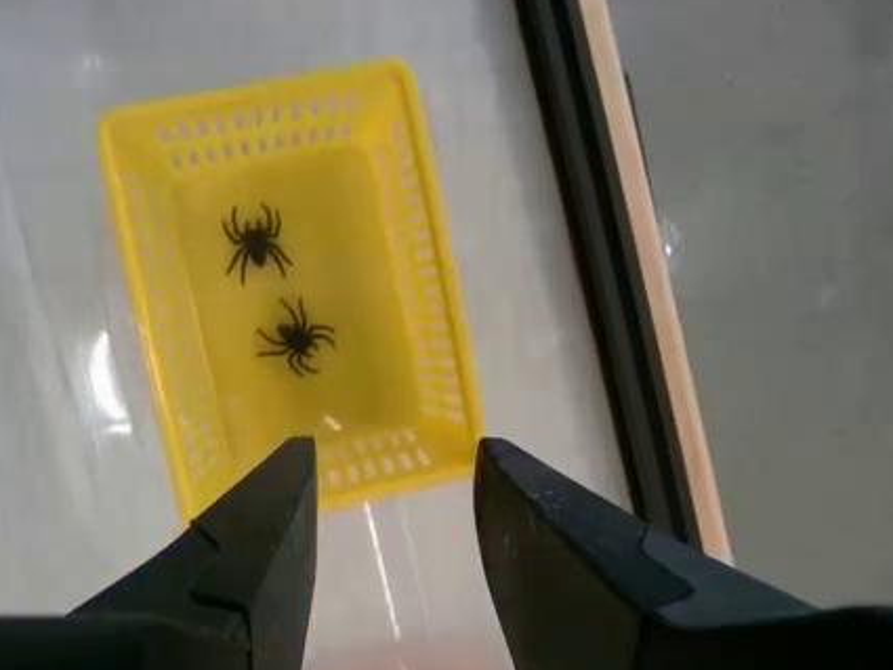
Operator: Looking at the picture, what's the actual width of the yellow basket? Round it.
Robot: 11 cm
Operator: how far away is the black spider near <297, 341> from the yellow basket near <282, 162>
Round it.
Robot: 7 cm
